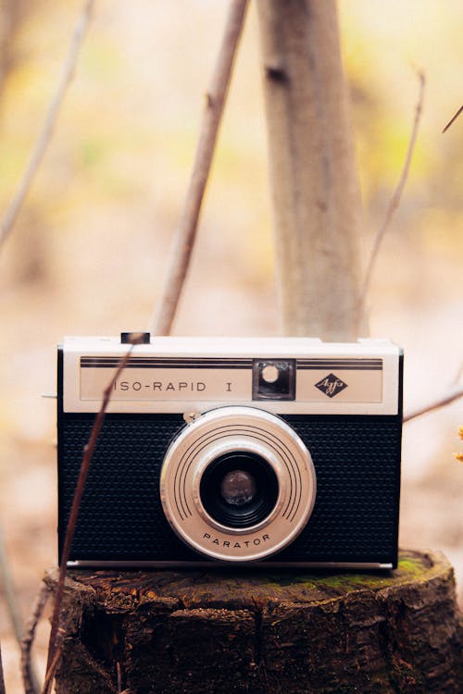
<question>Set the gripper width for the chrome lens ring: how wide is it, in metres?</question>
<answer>About 0.050 m.</answer>
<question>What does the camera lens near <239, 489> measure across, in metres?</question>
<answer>Around 0.026 m across.</answer>
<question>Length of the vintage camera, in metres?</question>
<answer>0.111 m end to end.</answer>
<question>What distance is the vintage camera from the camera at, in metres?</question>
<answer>Close to 0.404 m.</answer>
